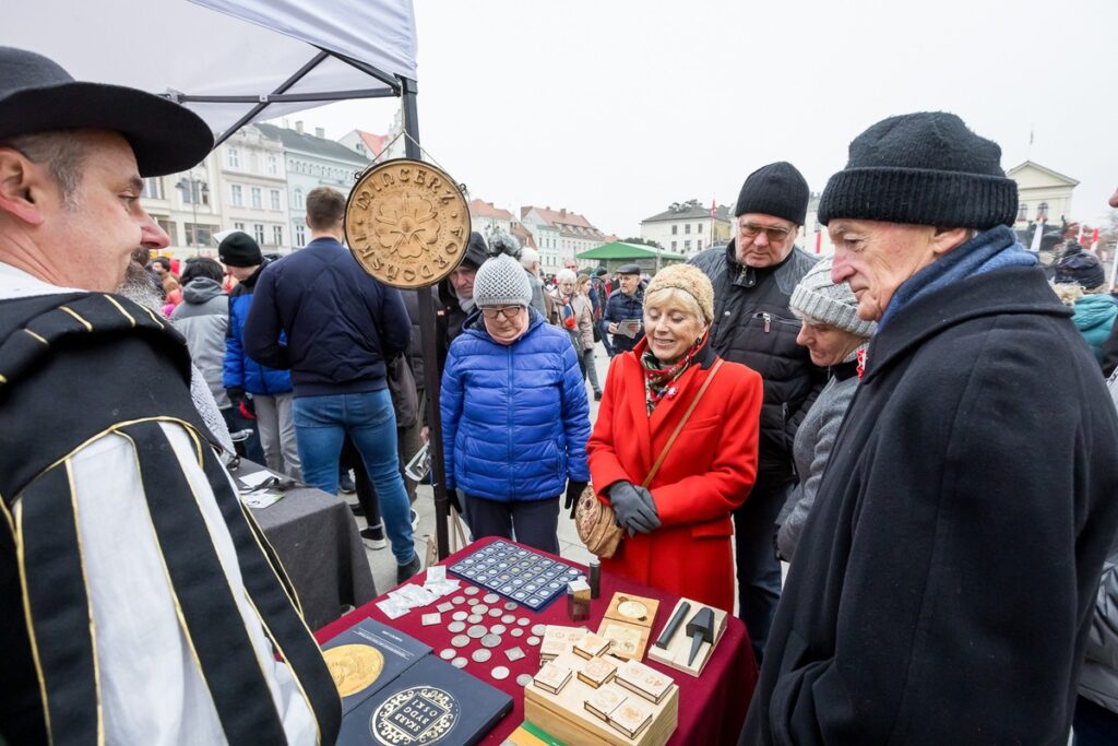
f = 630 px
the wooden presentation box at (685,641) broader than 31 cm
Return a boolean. false
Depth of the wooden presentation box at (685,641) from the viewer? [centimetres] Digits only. 125.4
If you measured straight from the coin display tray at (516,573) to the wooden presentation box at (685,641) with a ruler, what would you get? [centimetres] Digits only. 44.5
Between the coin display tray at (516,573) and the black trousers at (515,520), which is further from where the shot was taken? black trousers
